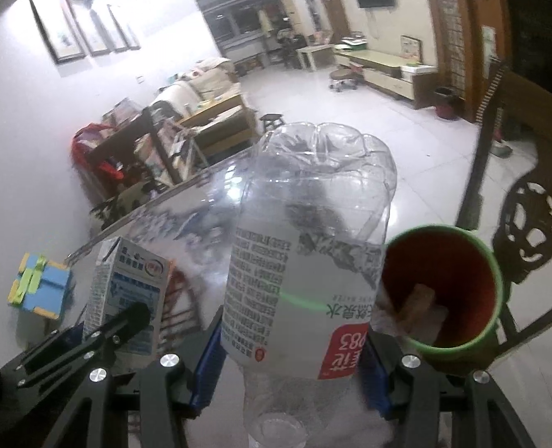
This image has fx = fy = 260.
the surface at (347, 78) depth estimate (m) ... 2.80
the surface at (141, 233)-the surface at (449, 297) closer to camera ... surface at (449, 297)
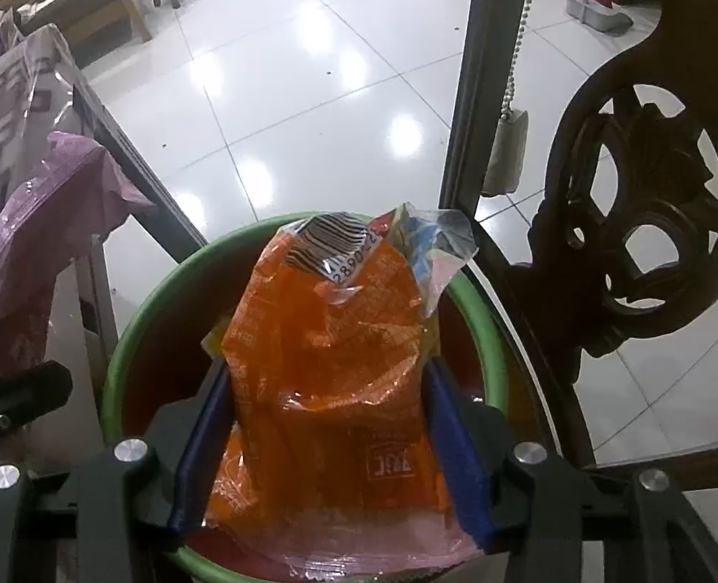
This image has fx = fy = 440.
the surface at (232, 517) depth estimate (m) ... 0.11
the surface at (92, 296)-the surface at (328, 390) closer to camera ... surface at (328, 390)
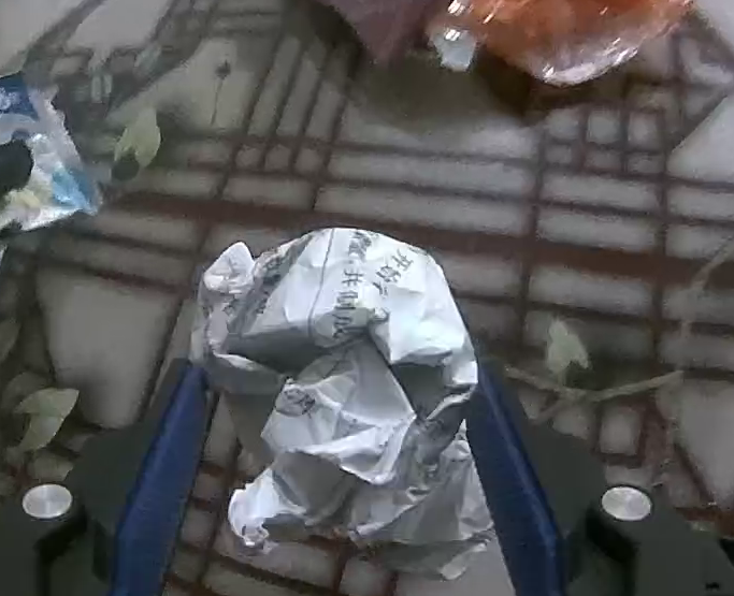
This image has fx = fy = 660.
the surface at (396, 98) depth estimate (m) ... 0.28
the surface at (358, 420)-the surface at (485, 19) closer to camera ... surface at (358, 420)
